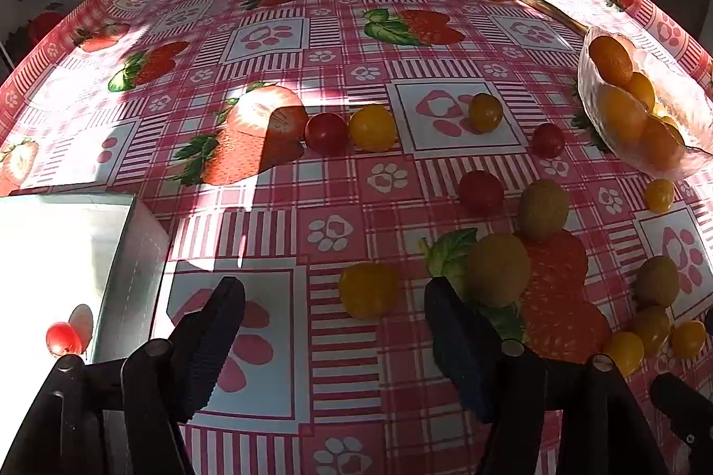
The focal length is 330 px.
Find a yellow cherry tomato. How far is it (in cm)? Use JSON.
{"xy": [373, 130], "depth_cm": 15.7}
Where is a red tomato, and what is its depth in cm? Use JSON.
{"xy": [325, 130], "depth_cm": 16.0}
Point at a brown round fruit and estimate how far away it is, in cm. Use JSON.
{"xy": [497, 261], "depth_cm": 10.6}
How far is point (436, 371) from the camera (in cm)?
10.4
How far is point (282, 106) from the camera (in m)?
0.199
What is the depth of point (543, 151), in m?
0.152
